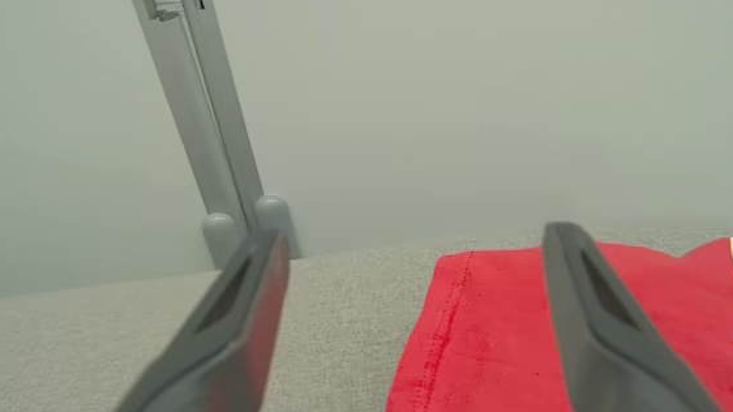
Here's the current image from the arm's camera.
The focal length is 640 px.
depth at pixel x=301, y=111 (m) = 0.685
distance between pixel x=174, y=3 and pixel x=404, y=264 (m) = 0.369
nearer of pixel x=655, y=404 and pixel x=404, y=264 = pixel x=655, y=404
